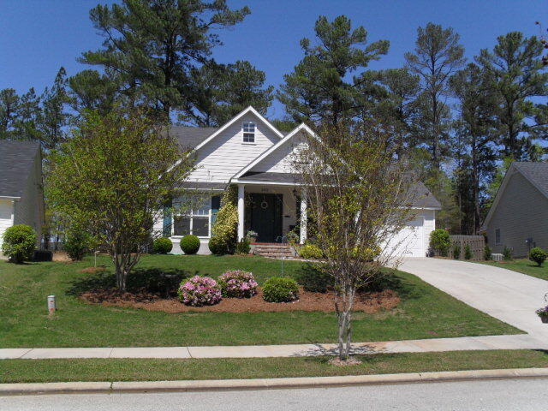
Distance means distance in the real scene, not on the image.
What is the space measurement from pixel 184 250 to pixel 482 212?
3641cm

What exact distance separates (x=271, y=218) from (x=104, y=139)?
1042 centimetres

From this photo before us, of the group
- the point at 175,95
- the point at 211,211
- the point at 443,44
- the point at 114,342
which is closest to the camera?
the point at 114,342

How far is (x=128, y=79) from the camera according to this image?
113 feet

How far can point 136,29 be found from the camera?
34750 mm

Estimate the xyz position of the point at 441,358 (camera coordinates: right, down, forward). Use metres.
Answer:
(3.19, 2.91, 9.91)

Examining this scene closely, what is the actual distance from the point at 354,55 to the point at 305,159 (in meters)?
28.7

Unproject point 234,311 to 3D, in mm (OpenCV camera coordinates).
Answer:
(-1063, 2823, 13883)

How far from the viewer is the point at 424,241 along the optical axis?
25.8 metres

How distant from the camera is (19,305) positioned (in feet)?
43.6

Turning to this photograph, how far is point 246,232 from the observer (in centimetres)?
2272

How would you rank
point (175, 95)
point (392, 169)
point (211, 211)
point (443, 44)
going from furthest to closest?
point (443, 44) > point (175, 95) > point (211, 211) > point (392, 169)

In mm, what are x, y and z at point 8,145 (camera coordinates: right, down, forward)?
(-11991, -2731, 23531)

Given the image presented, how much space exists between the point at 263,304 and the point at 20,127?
1425 inches

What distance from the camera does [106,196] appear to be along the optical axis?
1389 centimetres

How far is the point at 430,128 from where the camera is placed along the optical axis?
4309 centimetres

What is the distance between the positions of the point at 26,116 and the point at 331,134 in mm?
39894

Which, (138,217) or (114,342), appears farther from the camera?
(138,217)

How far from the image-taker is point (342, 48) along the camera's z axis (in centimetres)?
3888

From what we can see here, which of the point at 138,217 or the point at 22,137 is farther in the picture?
the point at 22,137

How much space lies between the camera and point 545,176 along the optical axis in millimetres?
27250

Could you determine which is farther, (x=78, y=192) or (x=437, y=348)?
(x=78, y=192)

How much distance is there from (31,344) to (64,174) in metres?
5.61
